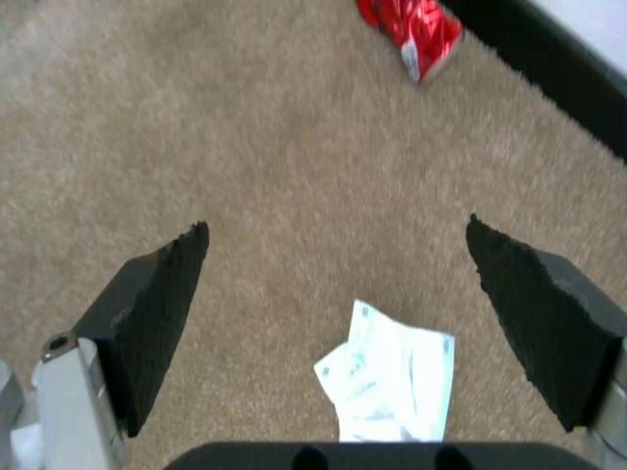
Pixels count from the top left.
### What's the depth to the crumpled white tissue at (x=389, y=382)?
10.2 inches

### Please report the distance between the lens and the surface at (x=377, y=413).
10.2 inches

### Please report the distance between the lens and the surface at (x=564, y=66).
11.8 inches

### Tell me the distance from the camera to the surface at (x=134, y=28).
15.4 inches

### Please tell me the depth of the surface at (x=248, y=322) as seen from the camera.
11.8 inches

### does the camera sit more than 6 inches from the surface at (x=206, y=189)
yes

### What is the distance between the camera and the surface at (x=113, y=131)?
14.0 inches

